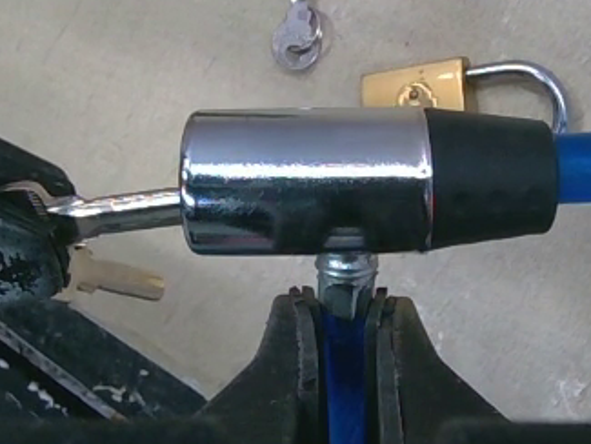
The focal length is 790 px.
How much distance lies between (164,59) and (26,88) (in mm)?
66

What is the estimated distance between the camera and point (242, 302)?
0.868 ft

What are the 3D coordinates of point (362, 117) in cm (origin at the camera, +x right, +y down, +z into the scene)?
(1.1, -1.7, 12.5)

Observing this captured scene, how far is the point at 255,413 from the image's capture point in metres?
0.087

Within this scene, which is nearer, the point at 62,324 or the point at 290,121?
the point at 290,121

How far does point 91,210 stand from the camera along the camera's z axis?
14.1 centimetres

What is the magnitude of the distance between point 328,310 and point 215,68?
15.2 cm

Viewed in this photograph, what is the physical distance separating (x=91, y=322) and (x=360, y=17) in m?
0.150

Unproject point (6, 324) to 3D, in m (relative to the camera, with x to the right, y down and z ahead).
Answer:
(-0.113, 0.040, 0.324)

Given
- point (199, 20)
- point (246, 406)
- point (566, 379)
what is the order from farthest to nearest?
point (199, 20) → point (566, 379) → point (246, 406)

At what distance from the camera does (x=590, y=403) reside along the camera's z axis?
0.212 m

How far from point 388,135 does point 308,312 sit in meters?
0.031

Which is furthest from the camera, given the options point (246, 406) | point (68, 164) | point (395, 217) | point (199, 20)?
point (68, 164)

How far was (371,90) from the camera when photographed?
8.82 inches

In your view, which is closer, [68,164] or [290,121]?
[290,121]

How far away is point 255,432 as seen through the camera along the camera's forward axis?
8.1cm

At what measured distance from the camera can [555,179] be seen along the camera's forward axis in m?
0.122

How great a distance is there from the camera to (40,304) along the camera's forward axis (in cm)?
31.3

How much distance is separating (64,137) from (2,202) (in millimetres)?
166

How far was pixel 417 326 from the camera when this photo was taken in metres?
0.120

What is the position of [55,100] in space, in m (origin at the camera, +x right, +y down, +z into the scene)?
(-0.088, -0.045, 0.298)

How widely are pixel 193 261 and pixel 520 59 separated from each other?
0.420 ft

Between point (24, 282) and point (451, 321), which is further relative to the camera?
point (451, 321)
